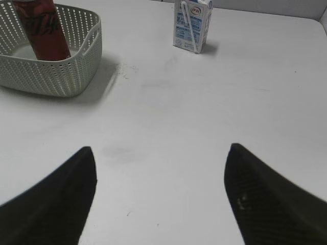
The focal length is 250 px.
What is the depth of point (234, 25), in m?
0.591
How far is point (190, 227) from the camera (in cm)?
31.6
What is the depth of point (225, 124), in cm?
41.5
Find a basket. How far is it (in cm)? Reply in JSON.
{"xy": [55, 76], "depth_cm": 38.4}
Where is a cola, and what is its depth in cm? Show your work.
Location: (44, 30)
Edges: (26, 35), (59, 21)
Apparent span = √((59 - 26)² + (35 - 21)²) = 36 px
Physical span ≈ 5.4 cm
Distance = focal length × physical span / apparent span = 250 × 5.4 / 36 = 37.5 cm
